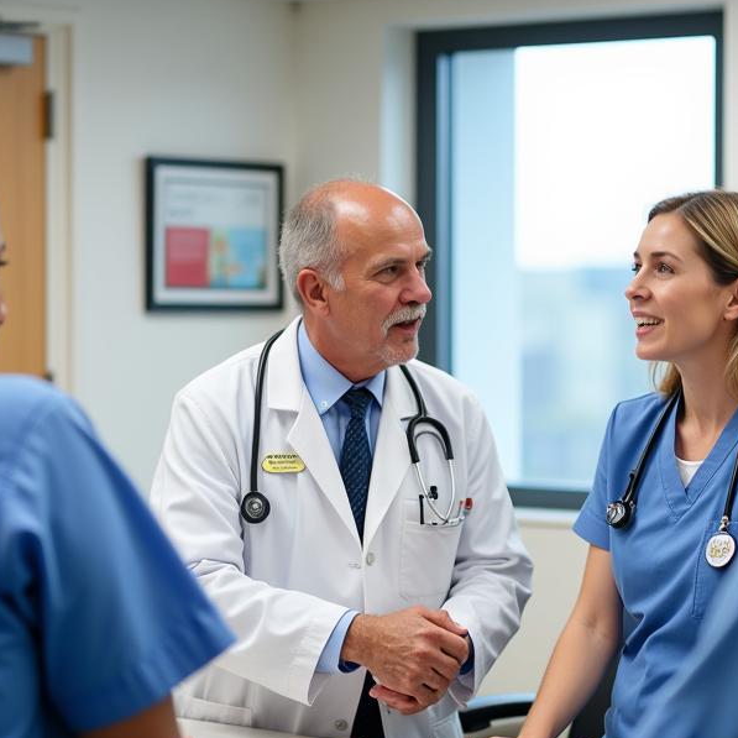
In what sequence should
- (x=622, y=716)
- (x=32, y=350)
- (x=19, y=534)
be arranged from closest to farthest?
(x=19, y=534) < (x=622, y=716) < (x=32, y=350)

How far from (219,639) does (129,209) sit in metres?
4.21

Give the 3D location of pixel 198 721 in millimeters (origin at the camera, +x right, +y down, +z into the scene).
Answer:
(-261, 539, 2827)

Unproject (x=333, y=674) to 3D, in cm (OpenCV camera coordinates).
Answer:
(-5, 46, 276)

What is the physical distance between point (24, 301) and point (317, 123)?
4.06 feet

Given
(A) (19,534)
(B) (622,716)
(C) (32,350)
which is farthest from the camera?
(C) (32,350)

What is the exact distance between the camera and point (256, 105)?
19.8ft

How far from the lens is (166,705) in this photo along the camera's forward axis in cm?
150

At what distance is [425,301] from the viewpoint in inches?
122

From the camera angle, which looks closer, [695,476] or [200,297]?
[695,476]

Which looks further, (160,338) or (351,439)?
(160,338)

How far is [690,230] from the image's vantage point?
2788 mm

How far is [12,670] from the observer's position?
1432mm

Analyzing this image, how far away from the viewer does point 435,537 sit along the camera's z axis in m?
2.96

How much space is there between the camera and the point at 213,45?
589 cm

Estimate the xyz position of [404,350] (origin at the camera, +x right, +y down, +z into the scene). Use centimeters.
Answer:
(6, -3, 304)

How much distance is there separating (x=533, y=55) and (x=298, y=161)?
2.83 ft

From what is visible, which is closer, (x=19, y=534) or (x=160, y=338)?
(x=19, y=534)

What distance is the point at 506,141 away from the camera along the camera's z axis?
19.3 ft

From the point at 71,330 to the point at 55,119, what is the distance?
0.62 metres

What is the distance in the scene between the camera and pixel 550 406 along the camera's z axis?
19.0 feet

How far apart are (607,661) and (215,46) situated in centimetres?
350

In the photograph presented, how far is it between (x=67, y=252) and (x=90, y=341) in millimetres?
274
